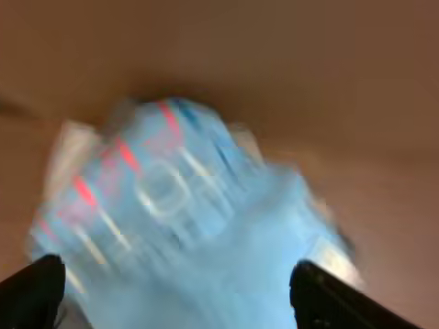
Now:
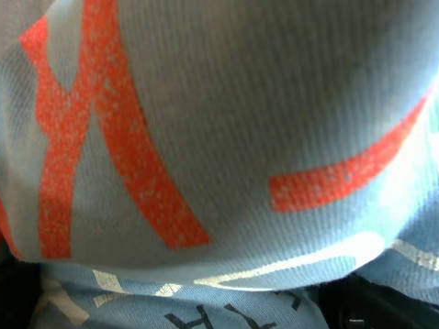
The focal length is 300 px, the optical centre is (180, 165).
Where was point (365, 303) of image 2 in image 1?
on the gripper
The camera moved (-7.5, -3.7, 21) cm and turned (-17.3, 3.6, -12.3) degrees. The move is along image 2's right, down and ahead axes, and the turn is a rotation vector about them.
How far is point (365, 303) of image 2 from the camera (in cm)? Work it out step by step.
Match in image 1: it moves with the camera, so can't triangulate
Estimated depth: about 7.3 cm
